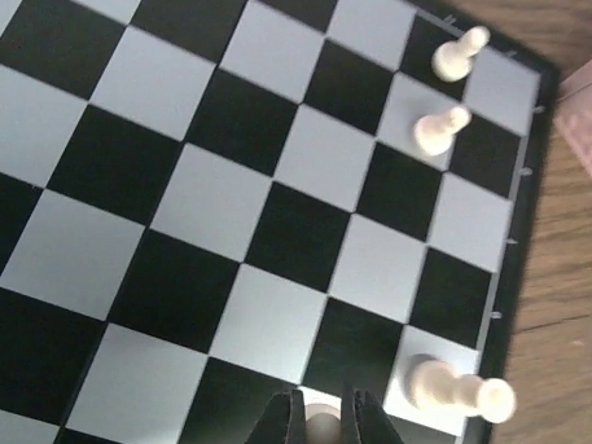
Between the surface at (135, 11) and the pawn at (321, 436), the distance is 154 millimetres.
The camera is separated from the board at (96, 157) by 165 millimetres.
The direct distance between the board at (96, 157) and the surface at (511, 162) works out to 160 millimetres.
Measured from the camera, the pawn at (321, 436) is 98 millimetres away.
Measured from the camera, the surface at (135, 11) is 180 millimetres away.
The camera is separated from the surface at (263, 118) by 184 millimetres.
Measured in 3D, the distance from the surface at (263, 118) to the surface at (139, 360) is 92 millimetres.
